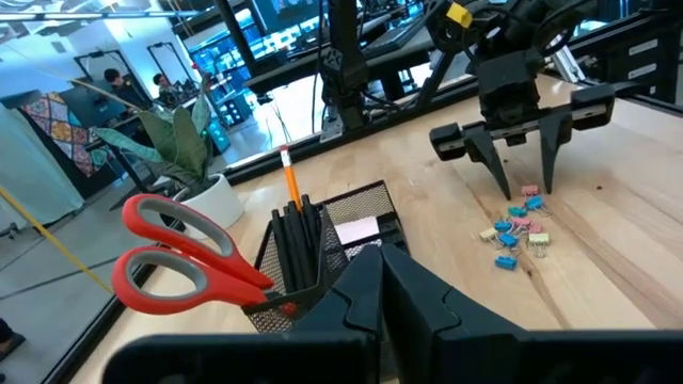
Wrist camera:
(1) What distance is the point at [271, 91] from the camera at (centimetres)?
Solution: 129.4 centimetres.
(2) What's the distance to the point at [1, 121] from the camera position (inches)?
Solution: 154.6 inches.
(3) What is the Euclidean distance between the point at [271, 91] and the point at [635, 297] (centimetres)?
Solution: 125.4 centimetres.
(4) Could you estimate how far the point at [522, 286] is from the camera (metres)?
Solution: 0.263 metres.
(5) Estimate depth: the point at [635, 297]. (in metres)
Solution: 0.223 metres.
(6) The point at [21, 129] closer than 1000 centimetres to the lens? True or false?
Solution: True.
